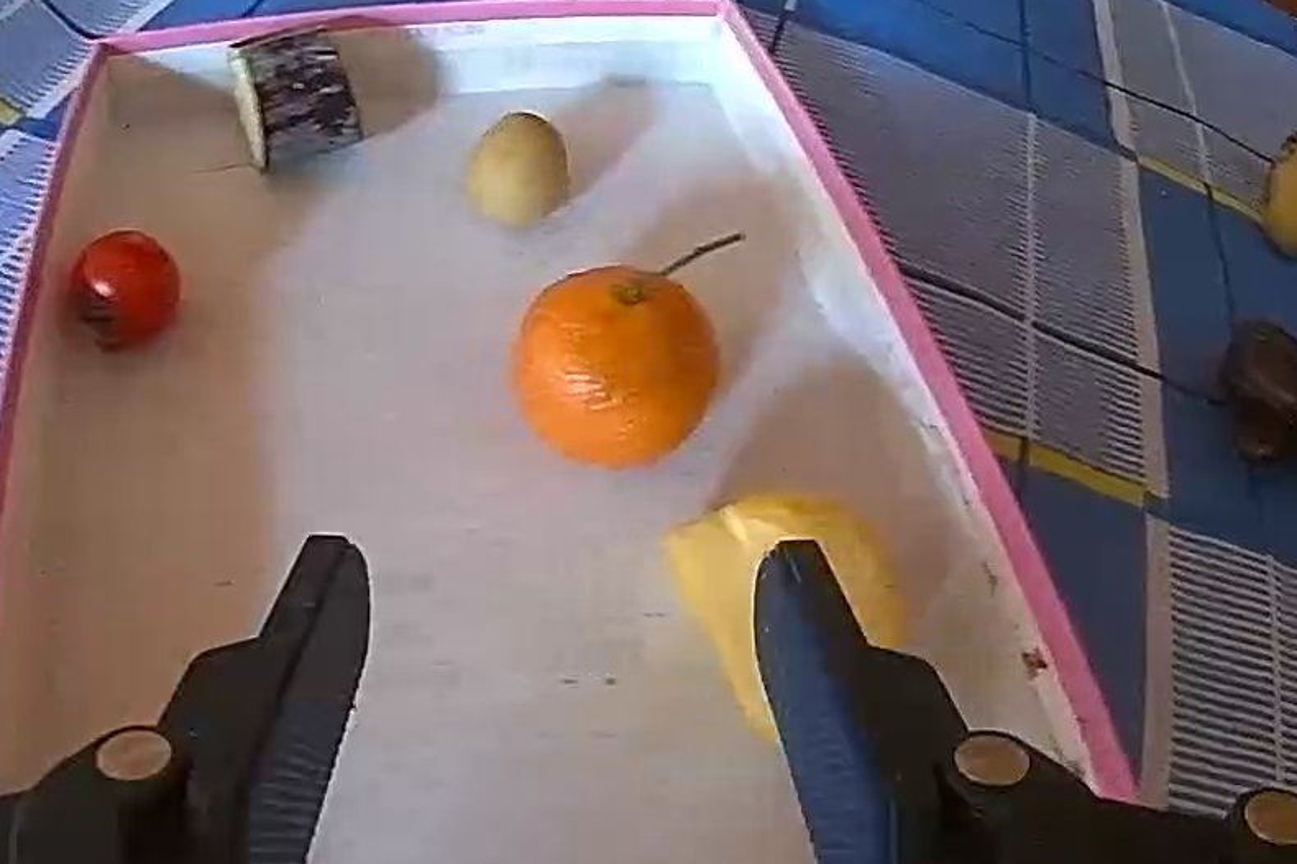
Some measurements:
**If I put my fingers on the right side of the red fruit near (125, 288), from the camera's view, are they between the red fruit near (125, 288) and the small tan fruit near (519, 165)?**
yes

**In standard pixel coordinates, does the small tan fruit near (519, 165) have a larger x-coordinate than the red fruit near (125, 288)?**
yes

